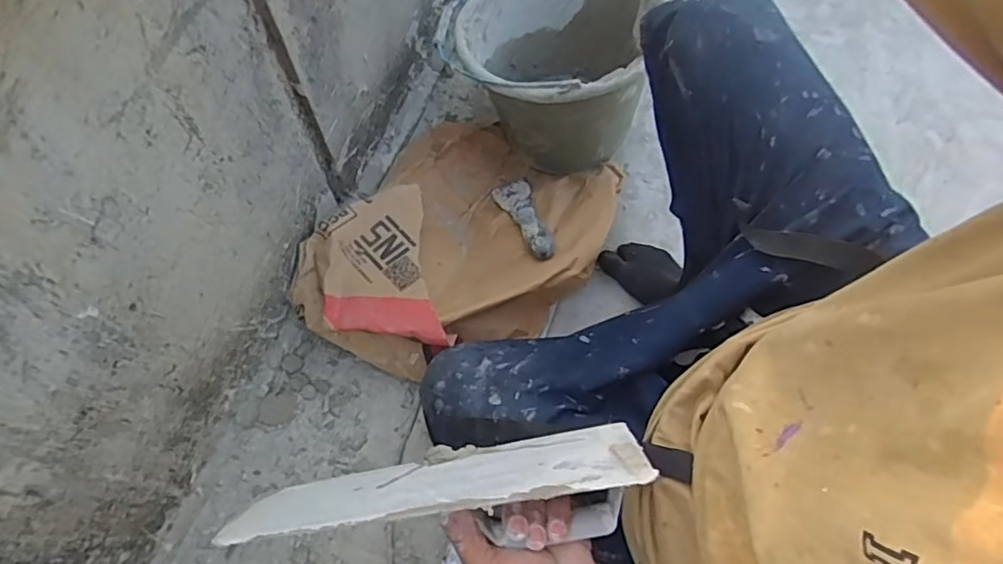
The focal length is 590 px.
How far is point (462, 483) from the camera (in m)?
0.40
